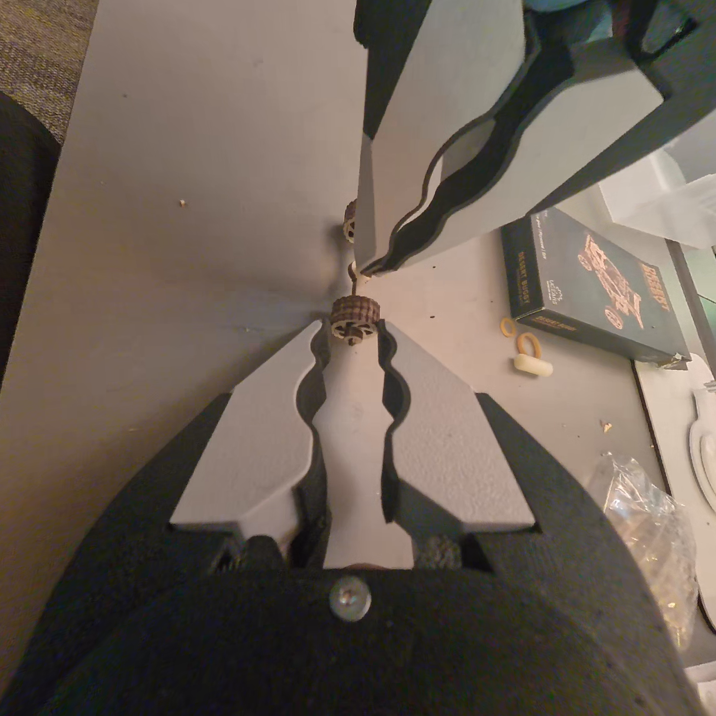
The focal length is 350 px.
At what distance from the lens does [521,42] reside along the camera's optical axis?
0.251 feet

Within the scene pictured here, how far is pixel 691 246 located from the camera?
48.7cm

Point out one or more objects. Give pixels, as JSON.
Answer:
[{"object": "clear plastic bag", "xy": [644, 521]}, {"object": "small wheel", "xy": [350, 223]}]

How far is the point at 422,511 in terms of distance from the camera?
0.068 meters

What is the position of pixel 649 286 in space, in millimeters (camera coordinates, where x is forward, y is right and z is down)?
(300, 247, -61)

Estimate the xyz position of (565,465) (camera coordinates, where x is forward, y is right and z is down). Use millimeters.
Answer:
(219, 129, 67)

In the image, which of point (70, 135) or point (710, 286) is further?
point (710, 286)

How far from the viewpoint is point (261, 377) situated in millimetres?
99

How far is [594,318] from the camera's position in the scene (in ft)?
0.782

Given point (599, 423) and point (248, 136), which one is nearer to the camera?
point (248, 136)

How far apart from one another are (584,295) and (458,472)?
0.224m

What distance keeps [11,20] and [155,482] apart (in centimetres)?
126.7

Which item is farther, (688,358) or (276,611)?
(688,358)

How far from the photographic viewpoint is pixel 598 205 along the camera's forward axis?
366mm

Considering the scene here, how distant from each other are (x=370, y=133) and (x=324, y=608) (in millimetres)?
107

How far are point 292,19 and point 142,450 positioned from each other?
25.1cm

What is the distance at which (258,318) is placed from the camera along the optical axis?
145 millimetres

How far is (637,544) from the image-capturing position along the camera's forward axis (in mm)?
214
